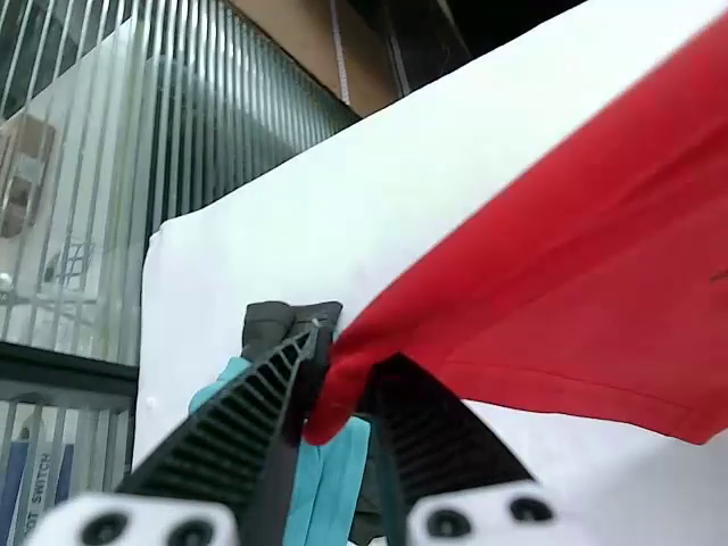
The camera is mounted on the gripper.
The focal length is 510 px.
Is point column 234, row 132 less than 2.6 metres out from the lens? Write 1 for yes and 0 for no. 1
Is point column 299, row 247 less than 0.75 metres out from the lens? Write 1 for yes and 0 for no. 1
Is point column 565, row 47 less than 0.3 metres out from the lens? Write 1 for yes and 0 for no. 0
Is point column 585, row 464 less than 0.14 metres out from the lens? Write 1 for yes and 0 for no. 0
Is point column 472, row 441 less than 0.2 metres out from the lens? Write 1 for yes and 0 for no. 1
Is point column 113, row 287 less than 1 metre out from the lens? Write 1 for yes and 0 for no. 1
